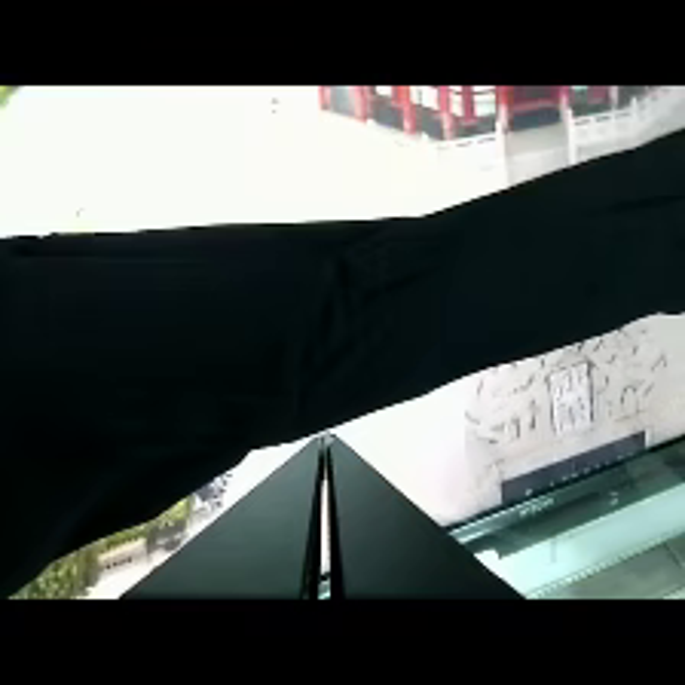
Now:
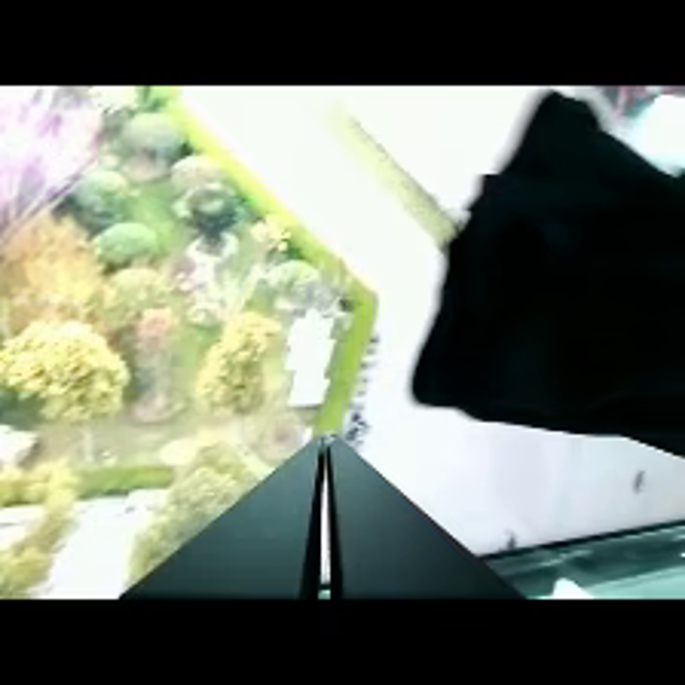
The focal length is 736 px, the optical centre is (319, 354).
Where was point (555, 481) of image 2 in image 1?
[470, 458]
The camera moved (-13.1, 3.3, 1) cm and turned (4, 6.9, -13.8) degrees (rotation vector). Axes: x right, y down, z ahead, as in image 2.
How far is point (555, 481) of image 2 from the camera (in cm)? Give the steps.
Match in image 1: (470, 458)
Lens distortion: small
Corrected for the turn = (470, 458) rotated by (-4, -6.9, 13.8) degrees = (347, 531)
Parallax in x = 347 - 555 = -208 px
Pixels from centre = 347 - 319 = 28 px
Depth = (focal length × move right - pixels from centre × move ahead) / parallax = (736 × (-13.1) - 28 × 1) / (-208) = (-9641.6 - 28) / (-208) = -9669.6 / (-208) = 46.5 cm
